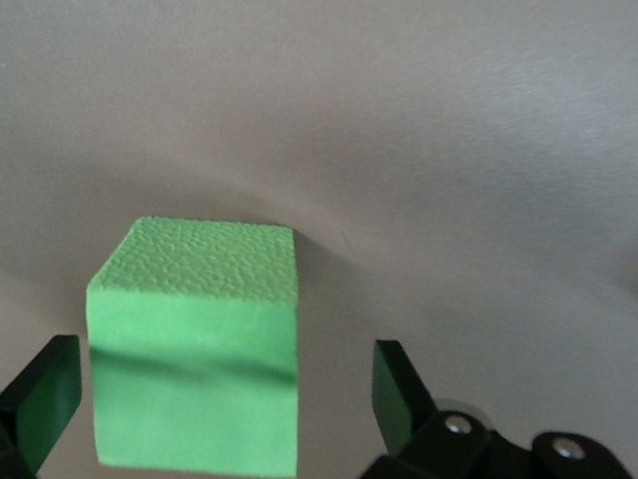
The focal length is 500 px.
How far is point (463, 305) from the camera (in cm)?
19.7
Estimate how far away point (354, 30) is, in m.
0.170
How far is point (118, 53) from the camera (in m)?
0.176
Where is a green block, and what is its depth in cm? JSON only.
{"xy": [193, 301], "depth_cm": 13.5}
